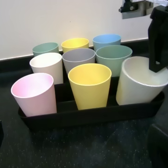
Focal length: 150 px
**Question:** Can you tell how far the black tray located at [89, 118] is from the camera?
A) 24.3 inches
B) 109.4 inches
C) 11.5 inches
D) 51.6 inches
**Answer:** C) 11.5 inches

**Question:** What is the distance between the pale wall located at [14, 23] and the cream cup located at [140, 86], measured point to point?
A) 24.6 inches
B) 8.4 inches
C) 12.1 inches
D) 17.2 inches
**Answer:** D) 17.2 inches

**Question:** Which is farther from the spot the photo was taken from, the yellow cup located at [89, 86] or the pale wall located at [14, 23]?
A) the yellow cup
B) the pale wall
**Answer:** B) the pale wall

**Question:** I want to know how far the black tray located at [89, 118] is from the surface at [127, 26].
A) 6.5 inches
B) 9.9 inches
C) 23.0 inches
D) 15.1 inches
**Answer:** D) 15.1 inches

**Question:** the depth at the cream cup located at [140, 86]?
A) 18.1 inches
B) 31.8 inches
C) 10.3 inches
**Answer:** C) 10.3 inches

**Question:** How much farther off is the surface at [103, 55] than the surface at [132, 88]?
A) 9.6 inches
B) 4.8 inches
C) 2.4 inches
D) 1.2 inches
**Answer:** B) 4.8 inches

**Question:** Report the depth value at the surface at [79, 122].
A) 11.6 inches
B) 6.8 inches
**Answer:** A) 11.6 inches

